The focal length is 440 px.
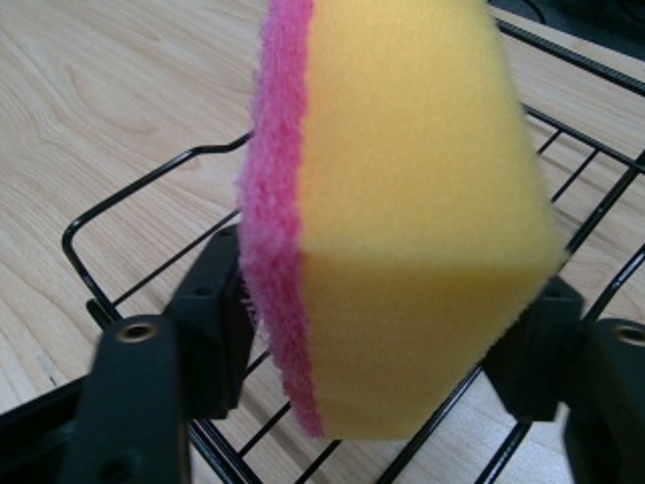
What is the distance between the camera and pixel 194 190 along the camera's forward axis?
0.23 meters

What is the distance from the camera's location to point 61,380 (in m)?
0.18

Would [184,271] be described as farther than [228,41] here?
No

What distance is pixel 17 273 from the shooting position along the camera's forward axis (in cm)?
20.6

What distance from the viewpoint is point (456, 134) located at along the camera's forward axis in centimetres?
3.7

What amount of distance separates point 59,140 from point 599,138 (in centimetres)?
30.6

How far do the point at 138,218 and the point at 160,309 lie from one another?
0.05m

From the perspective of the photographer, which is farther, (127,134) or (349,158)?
(127,134)

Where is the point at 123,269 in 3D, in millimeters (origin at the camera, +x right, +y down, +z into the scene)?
(-93, 13, 205)

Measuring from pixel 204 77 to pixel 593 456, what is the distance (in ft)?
0.92

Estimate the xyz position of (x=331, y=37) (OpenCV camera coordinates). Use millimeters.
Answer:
(1, -20, 43)

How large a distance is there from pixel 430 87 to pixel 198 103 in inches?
10.00

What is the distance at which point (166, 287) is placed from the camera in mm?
199

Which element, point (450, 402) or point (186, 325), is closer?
point (186, 325)

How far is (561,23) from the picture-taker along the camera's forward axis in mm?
1416

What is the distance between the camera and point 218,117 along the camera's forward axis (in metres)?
0.26

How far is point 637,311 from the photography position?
0.18m

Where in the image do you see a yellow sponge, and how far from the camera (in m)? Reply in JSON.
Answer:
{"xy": [400, 202], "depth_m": 0.033}
